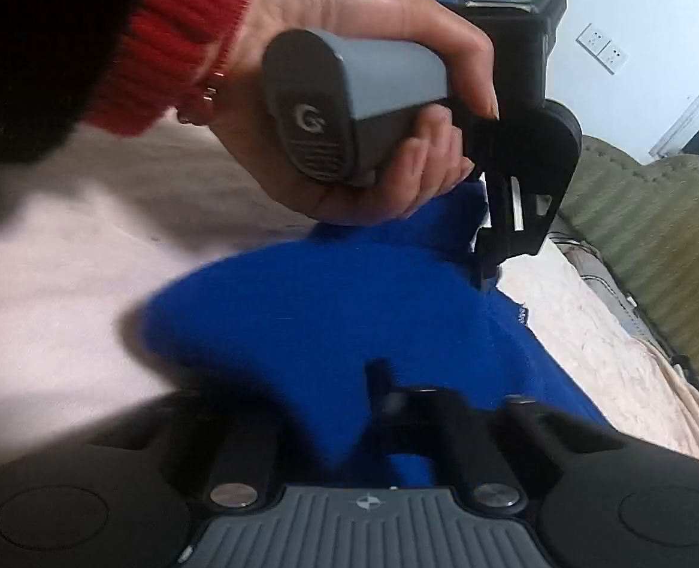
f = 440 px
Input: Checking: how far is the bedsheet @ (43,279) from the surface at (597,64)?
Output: 61.4 inches
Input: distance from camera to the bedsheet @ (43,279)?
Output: 4.0 inches
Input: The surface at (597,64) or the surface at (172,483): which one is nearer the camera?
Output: the surface at (172,483)
